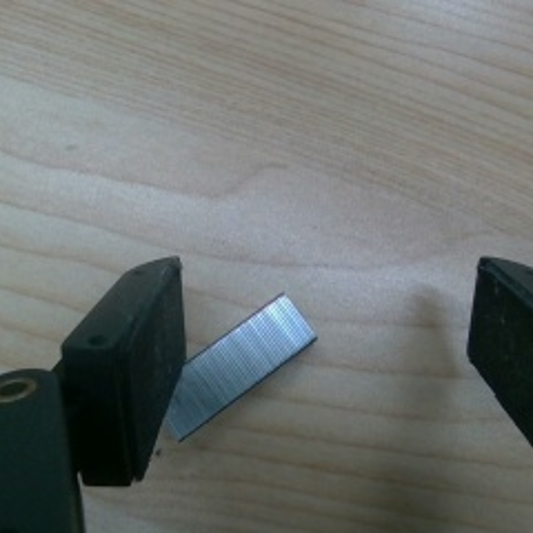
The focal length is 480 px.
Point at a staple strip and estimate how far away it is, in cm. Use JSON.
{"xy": [243, 360], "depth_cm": 10.2}
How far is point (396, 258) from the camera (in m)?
0.12
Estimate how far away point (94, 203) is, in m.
0.12
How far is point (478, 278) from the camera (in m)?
0.09
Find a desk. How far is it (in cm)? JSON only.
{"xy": [376, 134], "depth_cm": 12.3}
